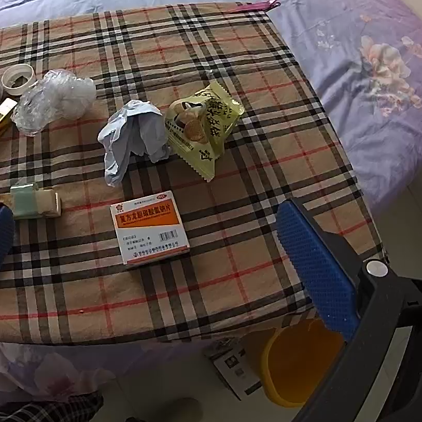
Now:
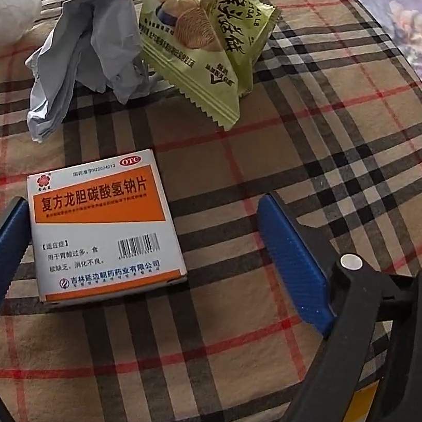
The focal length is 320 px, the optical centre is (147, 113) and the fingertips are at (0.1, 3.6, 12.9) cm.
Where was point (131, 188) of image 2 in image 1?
[163, 209]
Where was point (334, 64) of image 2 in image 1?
[277, 134]
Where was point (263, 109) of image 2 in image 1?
[229, 165]
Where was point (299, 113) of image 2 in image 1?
[249, 167]
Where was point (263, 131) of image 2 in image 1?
[228, 178]
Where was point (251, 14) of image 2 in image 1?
[225, 112]
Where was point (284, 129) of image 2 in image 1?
[240, 177]
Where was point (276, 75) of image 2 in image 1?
[238, 144]
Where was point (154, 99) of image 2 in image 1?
[170, 160]
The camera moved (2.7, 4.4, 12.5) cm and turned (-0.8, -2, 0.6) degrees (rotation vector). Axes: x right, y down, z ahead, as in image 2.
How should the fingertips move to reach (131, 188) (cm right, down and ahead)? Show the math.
In image 1: (163, 209)
Lens distortion: small
With the camera's turn undone = (163, 209) rotated by (0.8, 2, -0.6) degrees = (175, 204)
Disparity in x = 175 - 131 = 44 px
Pixels from centre = 175 - 147 = 28 px
Depth = (focal length * move right - pixels from centre * move ahead) / disparity = (320 * 2.7 - 28 * 12.5) / 44 = (864 - 350) / 44 = 514 / 44 = 11.7 cm
Right of the camera = (x - centre x) * depth / focal length = (131 - 147) * 11.7 / 320 = -0.6 cm
Down from the camera = (y - centre y) * depth / focal length = (188 - 113) * 11.7 / 320 = 2.7 cm
From the fingertips = (right, down, depth) - fingertips = (-0.6, 2.7, 11.7) - (0.1, 3.6, 12.9) = (-0.7, -0.9, -1.2) cm
Would the fingertips close on that exact spot? maybe
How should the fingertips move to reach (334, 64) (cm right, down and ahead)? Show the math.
In image 1: (277, 134)
Lens distortion: too large to triangulate
Depth by eye ~ 16.2 cm
Right of the camera ~ 10.9 cm
Down from the camera ~ -2.9 cm
From the fingertips = (right, down, depth) - fingertips = (10.9, -2.9, 16.2) - (0.1, 3.6, 12.9) = (10.8, -6.5, 3.3) cm
Would the fingertips close on that exact spot? no
